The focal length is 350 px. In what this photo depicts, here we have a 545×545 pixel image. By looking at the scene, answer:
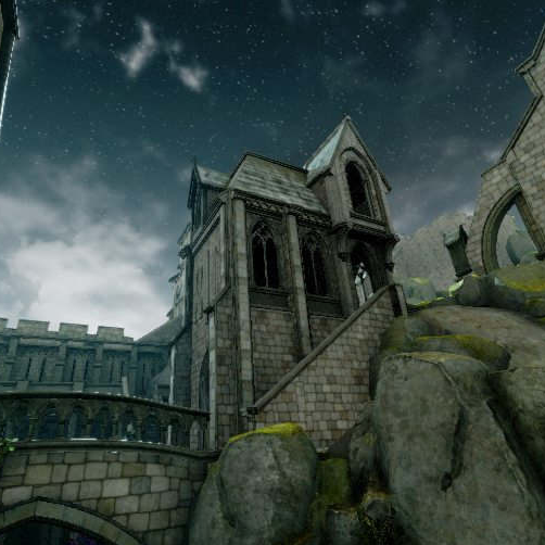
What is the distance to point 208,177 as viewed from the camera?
2466 cm

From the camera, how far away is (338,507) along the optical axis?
7.67 meters

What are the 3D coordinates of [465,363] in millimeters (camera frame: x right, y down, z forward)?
(4085, 1942, 7748)

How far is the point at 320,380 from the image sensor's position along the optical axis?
45.5 feet

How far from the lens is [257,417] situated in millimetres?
11924

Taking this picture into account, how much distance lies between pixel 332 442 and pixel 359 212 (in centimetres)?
1691

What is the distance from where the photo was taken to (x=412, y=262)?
56.4 meters

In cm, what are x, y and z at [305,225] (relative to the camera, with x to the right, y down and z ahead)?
(189, -279, 2084)

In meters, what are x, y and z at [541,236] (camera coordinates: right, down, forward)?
(14.71, -1.99, 20.39)

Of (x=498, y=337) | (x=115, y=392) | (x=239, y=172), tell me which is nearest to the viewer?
(x=498, y=337)

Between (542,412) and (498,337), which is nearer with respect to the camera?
(542,412)

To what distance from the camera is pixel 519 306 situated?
55.9ft

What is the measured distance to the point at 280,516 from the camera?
303 inches

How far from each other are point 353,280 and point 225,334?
9350 mm

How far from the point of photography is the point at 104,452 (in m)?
8.85

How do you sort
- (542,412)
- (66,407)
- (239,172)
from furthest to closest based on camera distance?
1. (239,172)
2. (66,407)
3. (542,412)

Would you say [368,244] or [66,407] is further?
[368,244]

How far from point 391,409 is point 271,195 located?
48.9ft

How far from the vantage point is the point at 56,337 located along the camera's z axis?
90.2ft

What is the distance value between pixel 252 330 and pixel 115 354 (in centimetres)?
1932

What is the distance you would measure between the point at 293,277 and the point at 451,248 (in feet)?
40.9

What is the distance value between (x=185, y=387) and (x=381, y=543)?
15.0m

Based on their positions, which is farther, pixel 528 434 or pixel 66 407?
pixel 66 407
